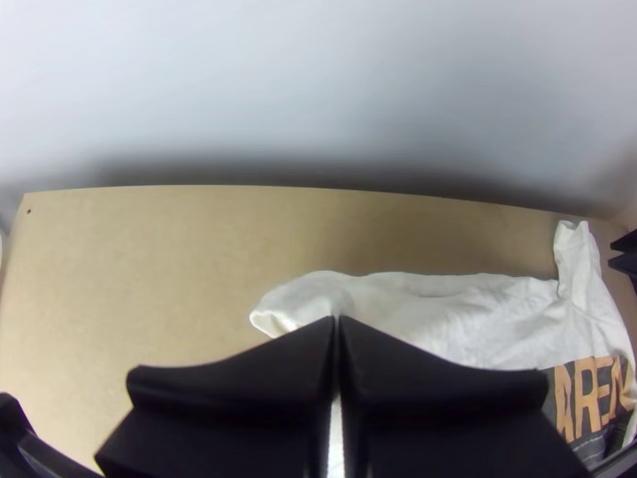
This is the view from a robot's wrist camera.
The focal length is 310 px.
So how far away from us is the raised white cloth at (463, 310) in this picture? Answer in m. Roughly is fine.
0.25
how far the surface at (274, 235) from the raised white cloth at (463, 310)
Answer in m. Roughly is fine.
0.19
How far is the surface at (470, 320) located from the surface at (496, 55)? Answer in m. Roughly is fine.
0.31
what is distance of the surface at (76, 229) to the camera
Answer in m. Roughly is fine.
0.23
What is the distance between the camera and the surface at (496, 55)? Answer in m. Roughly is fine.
0.27
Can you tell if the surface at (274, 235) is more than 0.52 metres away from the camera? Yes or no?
no
